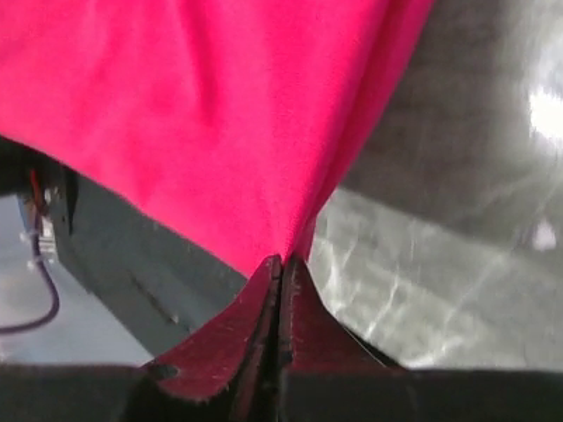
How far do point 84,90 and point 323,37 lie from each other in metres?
0.128

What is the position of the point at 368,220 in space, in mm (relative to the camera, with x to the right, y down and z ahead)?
(32, 4, 203)

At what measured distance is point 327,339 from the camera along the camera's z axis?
8.9 centimetres

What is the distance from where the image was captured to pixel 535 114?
0.477 ft

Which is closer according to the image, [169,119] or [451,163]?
[451,163]

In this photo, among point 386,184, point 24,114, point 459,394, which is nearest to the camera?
point 459,394

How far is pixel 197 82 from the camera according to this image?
211mm

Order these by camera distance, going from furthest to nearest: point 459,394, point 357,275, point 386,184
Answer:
point 357,275, point 386,184, point 459,394

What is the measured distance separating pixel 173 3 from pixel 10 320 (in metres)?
0.685

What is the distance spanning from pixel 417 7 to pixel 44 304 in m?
0.558

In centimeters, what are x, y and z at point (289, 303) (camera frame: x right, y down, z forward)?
(0.2, 1.8, 10.7)

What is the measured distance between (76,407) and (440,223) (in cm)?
15.9

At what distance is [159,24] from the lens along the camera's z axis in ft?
0.758

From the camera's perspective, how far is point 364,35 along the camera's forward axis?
0.152 meters

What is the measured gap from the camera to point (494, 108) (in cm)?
15.4

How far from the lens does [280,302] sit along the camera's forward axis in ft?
0.362

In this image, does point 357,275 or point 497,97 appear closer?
point 497,97

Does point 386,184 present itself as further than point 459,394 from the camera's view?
Yes

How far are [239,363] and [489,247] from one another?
113mm

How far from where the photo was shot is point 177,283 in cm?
33.4

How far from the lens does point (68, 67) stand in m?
0.249

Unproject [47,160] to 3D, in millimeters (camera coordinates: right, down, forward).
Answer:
(-186, -40, 443)

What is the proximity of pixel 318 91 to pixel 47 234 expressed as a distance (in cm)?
40.6
